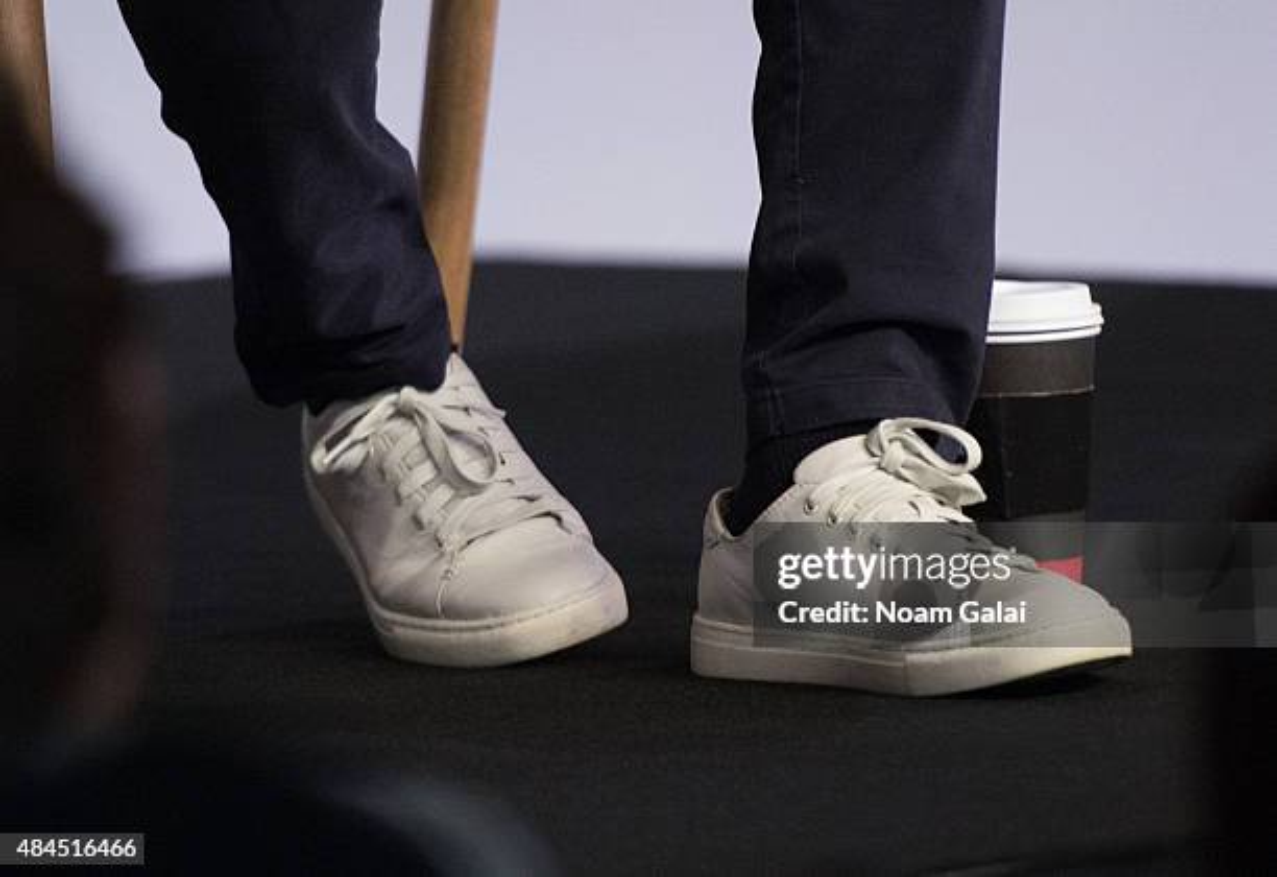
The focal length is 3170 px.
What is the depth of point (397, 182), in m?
2.269
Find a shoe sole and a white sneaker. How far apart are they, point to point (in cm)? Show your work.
Shoe sole: at (908, 667), depth ≈ 202.9 cm
White sneaker: at (892, 654), depth ≈ 203.8 cm
Gap in the image plane ≈ 1.2 cm
Depth gap = 203.8 - 202.9 = 0.9 cm
Total distance = √(gap in the image plane² + depth gap²) = √(1.2² + 0.9²) = 1.5 cm
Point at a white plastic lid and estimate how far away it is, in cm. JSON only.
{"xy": [1042, 312], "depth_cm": 228.9}
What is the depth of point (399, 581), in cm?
222.5
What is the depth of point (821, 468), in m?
2.114
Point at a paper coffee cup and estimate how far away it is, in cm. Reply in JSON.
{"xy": [1038, 418], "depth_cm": 229.5}
